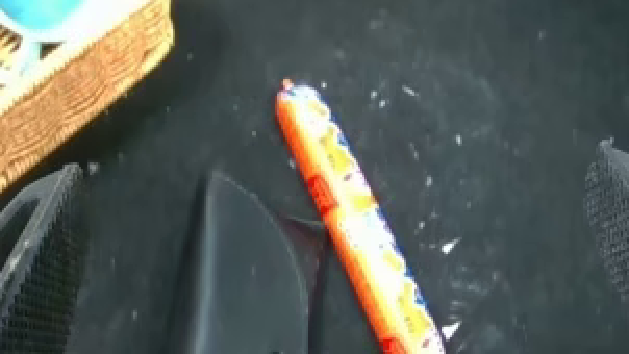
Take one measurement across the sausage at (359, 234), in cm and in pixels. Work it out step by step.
Actual span ~ 2.9 cm
Edge pixels: (334, 247), (386, 222)
Span in pixels = sqrt((386 - 334)**2 + (247 - 222)**2) = 58 px
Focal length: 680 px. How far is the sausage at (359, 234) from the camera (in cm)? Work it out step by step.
Depth = focal length * actual span / span in pixels = 680 * 2.9 / 58 = 34.0 cm
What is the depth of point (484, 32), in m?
0.423
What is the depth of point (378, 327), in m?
0.325
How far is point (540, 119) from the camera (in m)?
0.405
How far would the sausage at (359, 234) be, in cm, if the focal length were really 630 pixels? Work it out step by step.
Depth = focal length * actual span / span in pixels = 630 * 2.9 / 58 = 31.5 cm
